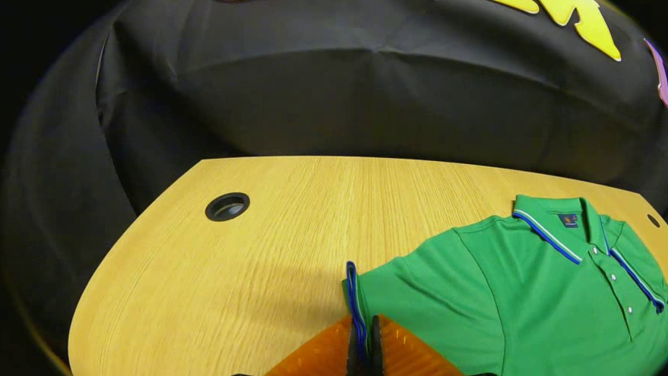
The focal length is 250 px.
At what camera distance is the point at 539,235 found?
178mm

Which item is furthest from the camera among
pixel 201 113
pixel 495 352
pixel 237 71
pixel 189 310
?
pixel 201 113

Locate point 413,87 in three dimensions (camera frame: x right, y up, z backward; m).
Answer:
(0.099, 0.156, -0.289)

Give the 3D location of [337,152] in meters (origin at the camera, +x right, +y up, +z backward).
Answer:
(0.005, 0.061, -0.363)

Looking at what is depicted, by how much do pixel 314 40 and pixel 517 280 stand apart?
0.38m

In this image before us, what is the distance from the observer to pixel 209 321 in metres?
0.13

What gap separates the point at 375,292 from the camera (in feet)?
0.49

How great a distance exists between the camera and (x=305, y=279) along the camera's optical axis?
16.0cm

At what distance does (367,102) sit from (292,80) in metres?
0.11

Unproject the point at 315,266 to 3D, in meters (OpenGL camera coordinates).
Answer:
(-0.015, -0.066, -0.171)

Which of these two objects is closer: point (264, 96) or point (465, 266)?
point (465, 266)

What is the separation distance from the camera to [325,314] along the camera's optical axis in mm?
136

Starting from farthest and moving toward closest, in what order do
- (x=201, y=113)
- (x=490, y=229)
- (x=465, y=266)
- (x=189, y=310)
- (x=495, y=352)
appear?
(x=201, y=113), (x=490, y=229), (x=465, y=266), (x=189, y=310), (x=495, y=352)

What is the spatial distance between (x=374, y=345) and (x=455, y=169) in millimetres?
294

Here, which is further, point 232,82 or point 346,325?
point 232,82

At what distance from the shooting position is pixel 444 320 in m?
0.12

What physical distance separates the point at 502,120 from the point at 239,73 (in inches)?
15.31

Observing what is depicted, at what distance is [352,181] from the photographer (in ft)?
0.95

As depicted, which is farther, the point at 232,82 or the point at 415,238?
the point at 232,82

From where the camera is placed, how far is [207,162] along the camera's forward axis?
0.38 m

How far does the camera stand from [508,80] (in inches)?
9.73

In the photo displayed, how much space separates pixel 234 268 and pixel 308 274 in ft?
0.20

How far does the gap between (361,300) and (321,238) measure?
0.237ft
